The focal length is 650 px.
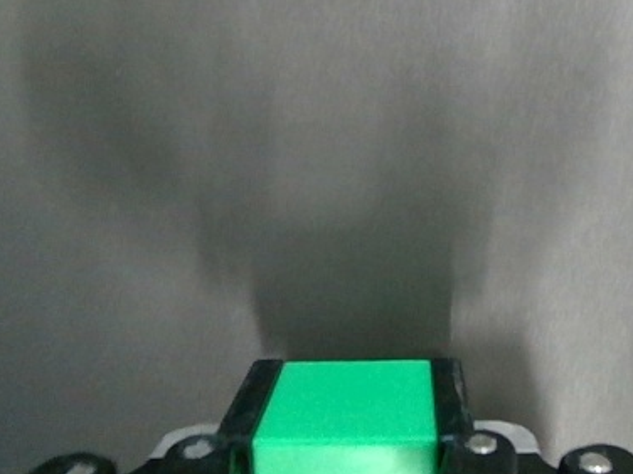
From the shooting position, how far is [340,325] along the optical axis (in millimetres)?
176

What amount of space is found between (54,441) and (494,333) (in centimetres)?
12.9

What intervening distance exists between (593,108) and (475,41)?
3.3cm

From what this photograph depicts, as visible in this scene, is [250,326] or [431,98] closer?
[431,98]

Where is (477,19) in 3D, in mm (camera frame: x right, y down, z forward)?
(38, -51, 147)

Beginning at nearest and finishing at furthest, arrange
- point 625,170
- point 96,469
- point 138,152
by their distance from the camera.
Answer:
point 96,469
point 625,170
point 138,152

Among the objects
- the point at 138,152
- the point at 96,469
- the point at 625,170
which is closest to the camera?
the point at 96,469

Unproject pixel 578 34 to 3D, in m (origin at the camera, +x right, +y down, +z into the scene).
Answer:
(0.061, -0.048, 0.144)

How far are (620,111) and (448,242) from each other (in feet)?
0.174

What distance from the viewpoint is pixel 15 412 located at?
0.658 ft

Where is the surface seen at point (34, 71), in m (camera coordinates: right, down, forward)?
(-0.070, -0.042, 0.169)

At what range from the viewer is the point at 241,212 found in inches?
6.74

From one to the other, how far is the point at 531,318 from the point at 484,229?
0.027 meters

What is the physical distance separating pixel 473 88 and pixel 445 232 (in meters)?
0.037

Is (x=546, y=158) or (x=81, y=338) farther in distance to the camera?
(x=81, y=338)

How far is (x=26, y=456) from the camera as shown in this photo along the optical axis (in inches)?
8.06

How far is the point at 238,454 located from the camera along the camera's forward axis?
128 millimetres

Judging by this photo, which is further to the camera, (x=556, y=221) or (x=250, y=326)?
(x=250, y=326)

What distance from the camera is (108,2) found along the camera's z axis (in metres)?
0.161

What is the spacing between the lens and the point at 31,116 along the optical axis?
0.568 feet

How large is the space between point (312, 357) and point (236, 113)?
0.068m

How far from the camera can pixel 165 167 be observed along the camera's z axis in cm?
17.1

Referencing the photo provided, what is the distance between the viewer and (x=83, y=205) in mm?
178
